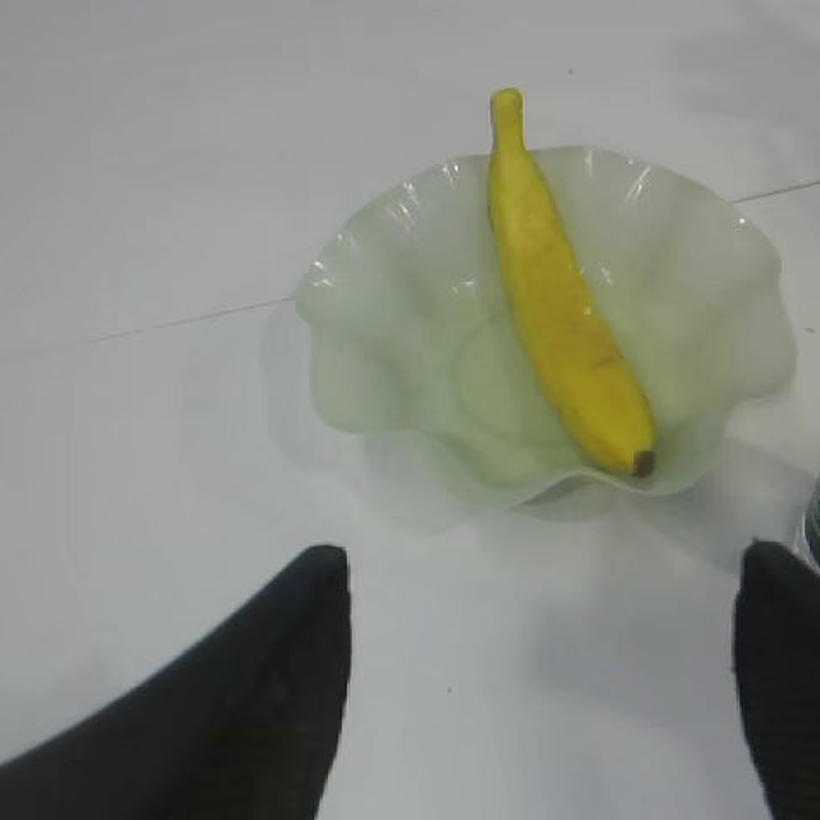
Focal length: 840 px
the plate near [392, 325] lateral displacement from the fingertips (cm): left: 7.0
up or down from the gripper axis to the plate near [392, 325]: down
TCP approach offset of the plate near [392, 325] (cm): 28.9
